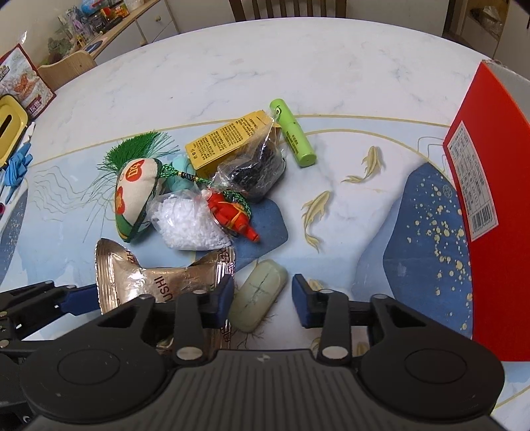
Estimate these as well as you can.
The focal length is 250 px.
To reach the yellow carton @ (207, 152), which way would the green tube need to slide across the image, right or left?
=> Left.
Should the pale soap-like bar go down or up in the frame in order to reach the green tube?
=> Up.
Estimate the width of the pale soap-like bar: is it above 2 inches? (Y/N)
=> N.
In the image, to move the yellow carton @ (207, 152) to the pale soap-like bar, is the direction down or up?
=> Down.
